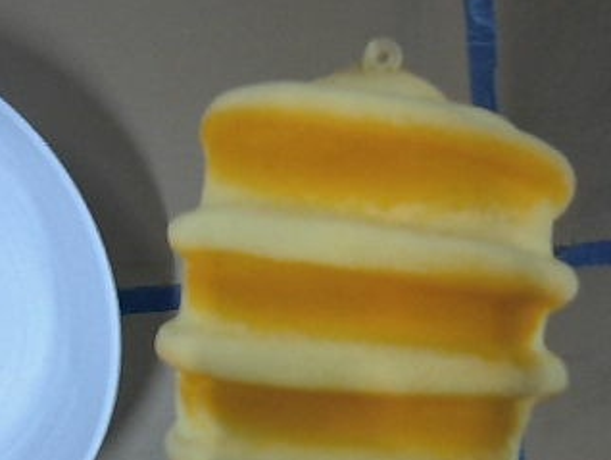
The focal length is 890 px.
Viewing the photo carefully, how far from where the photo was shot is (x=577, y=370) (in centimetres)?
32.5

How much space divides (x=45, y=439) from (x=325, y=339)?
22.3 cm

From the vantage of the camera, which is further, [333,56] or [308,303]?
[333,56]

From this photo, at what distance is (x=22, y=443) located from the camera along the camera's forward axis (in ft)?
1.073

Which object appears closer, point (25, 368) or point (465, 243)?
point (465, 243)

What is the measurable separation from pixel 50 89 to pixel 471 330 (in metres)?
0.227

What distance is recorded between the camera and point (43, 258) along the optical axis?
321mm

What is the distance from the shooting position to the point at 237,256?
13.3 cm

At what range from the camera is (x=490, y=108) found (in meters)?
0.314

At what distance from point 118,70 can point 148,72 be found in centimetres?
1.1

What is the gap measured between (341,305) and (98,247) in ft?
0.602

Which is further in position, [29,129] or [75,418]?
[75,418]

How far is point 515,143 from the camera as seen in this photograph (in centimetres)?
13.7

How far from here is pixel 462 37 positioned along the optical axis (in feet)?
1.022

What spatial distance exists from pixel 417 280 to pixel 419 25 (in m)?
0.197

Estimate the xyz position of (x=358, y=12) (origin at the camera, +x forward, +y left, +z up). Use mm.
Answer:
(311, -18, 74)

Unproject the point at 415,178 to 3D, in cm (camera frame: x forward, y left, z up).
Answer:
(13.5, -1.6, 0.8)

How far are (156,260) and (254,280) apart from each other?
0.199 m

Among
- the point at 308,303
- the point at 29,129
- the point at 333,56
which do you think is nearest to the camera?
the point at 308,303

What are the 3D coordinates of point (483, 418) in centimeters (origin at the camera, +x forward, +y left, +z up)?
(13.6, -2.7, -2.9)

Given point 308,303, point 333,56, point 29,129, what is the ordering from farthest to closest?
point 333,56 > point 29,129 > point 308,303

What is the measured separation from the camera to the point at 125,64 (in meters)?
0.317

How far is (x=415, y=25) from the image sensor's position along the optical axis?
1.022ft
